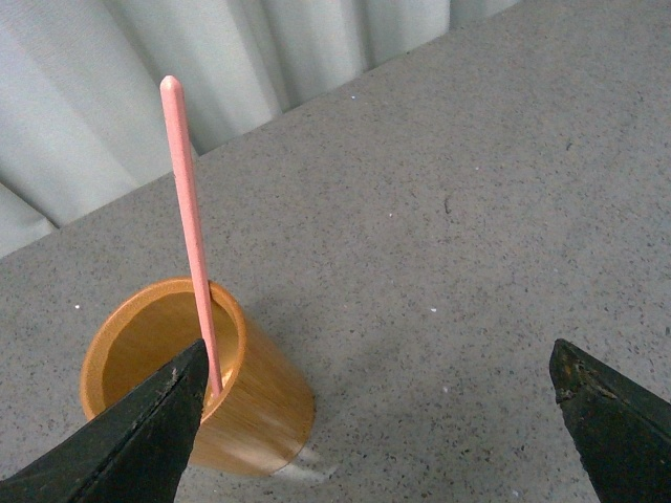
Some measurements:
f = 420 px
Can you tell if the point at 650,416 is closer to the camera than the holder at 225,402? Write 1 for yes and 0 for no.
Answer:
1
How much distance separates the camera from the point at 408,330? Measure in cm.
Answer:
approx. 31.0 cm
How far from the camera would you say the point at 35,306 is? Measure in cm.
Answer:
approx. 39.1 cm
From this vantage point, how far off is the point at 654,479? Measure in cm.
Answer:
approx. 7.1 cm
Can you tell me whether the point at 249,330 or the point at 629,356 is closer to the camera?
Answer:
the point at 249,330
distance from camera to the point at 83,439? Measure in cm.
Answer:
approx. 6.7 cm
Checking: how far is the point at 408,330 from the holder at 225,402? Measure in cm.
Answer:
approx. 16.8 cm
